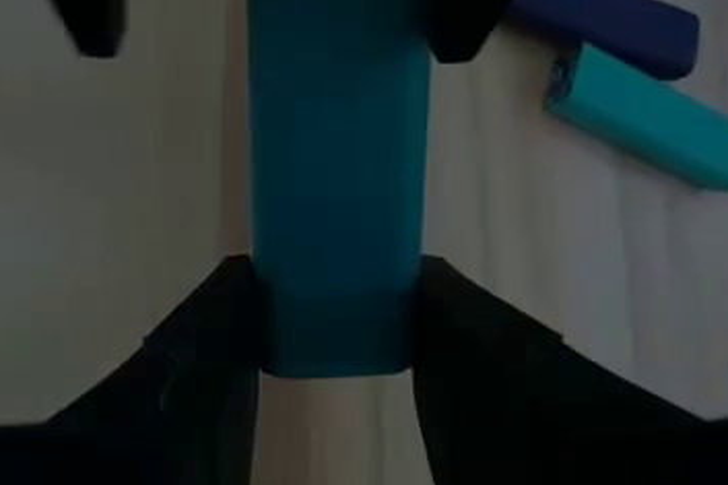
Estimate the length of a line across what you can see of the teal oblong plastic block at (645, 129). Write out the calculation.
Real span: about 2.6 cm
Edges: (633, 154), (667, 88)
Span in pixels = sqrt((667 - 633)^2 + (154 - 88)^2) = 74 px
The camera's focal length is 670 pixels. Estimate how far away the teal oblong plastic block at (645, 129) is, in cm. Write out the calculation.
Distance from the camera = focal length * real span / span in pixels = 670 * 2.6 / 74 = 23.5 cm
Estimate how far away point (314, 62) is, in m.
0.087
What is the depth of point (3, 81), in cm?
19.3
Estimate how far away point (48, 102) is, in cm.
19.5
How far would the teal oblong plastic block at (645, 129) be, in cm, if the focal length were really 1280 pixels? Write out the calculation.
Distance from the camera = focal length * real span / span in pixels = 1280 * 2.6 / 74 = 45.0 cm
